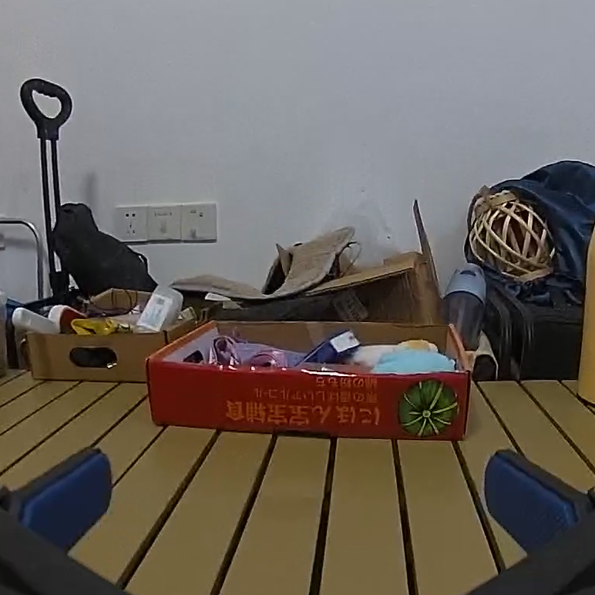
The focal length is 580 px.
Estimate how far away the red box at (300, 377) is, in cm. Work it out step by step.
Real size ≈ 32.0 cm
Edges: (147, 372), (469, 384)
Size in the image = √((469 - 147)² + (384 - 372)²) = 322 px
Distance = focal length · real size / size in the image = 580 · 32.0 / 322 = 57.6 cm
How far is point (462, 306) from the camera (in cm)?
88.1
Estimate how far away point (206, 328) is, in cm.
75.6
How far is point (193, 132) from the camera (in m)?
1.276
